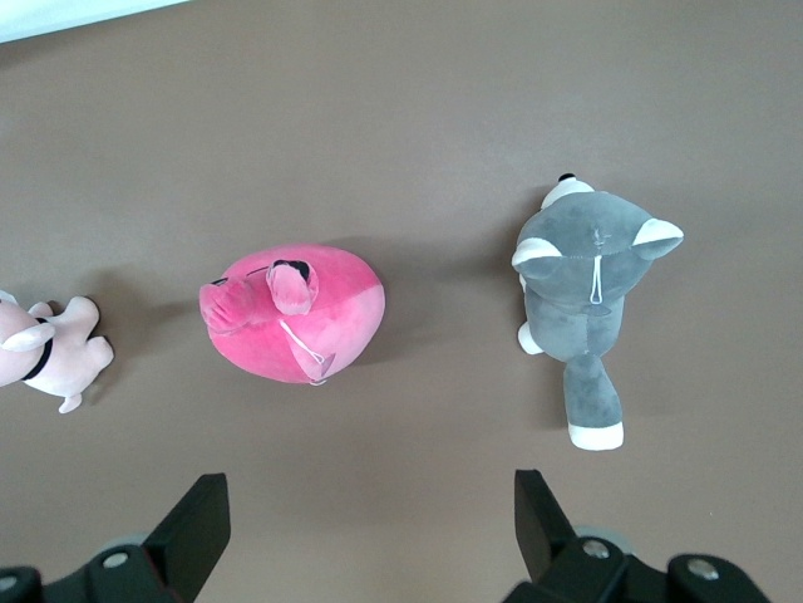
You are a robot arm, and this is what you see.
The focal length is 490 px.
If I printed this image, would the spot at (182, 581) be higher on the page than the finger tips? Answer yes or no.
No
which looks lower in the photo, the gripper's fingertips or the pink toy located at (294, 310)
The gripper's fingertips
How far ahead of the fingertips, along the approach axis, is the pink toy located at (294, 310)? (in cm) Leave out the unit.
27.0
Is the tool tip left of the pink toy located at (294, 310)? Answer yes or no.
No
